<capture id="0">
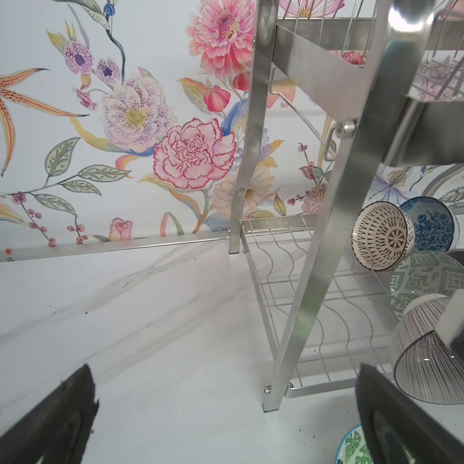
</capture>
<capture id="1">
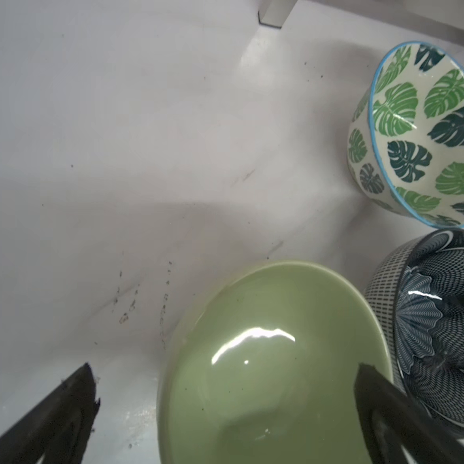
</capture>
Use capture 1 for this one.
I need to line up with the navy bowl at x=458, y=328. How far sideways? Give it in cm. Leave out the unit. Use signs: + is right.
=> 17.5
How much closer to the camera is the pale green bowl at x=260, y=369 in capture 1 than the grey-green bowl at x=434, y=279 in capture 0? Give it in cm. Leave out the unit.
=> 21.5
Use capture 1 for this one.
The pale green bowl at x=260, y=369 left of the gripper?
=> no
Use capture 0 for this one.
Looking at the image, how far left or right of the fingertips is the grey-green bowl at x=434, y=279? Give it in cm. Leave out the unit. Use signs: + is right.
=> 30.1
